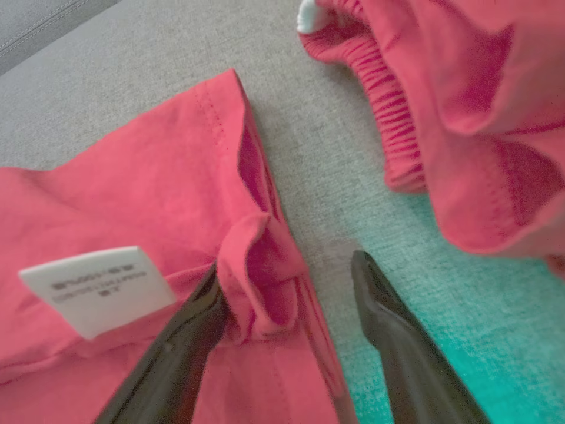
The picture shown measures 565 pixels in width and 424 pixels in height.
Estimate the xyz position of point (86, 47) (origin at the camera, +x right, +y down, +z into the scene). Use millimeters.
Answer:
(-108, -91, 166)

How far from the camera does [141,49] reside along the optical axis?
15.8cm

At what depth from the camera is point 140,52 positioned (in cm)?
15.8

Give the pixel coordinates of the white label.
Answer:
(100,288)

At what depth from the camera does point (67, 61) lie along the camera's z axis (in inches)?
6.61

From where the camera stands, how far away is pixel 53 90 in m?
0.163

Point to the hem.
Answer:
(258, 276)

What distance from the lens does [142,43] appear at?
158mm

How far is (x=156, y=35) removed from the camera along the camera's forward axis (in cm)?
15.7

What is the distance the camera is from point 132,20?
162 mm

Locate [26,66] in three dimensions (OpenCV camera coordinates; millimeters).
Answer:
(-163, -93, 188)

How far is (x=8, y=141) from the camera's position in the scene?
0.518 ft
